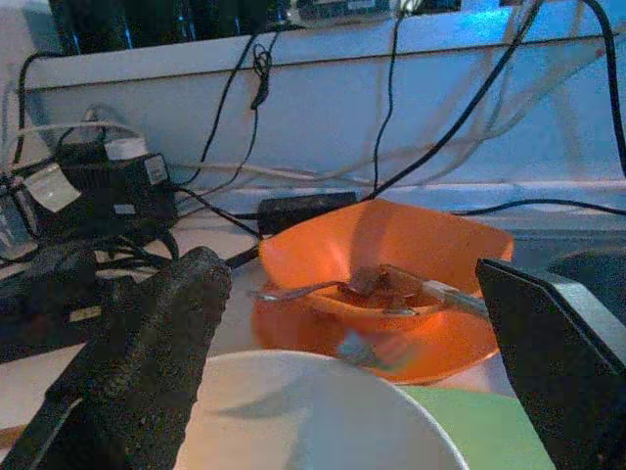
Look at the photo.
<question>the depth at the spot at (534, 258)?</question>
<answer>40.7 centimeters</answer>
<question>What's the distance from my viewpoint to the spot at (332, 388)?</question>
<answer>18.6 centimeters</answer>
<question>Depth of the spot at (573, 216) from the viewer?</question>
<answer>47.2 centimeters</answer>
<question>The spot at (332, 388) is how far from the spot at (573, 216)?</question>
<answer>43.0 centimeters</answer>
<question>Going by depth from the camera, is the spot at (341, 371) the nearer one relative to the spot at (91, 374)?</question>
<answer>no</answer>
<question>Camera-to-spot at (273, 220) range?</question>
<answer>51.0 centimeters</answer>
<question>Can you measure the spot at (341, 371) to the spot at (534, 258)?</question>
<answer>31.3 centimeters</answer>
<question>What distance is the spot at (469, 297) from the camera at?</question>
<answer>22.1 centimeters</answer>
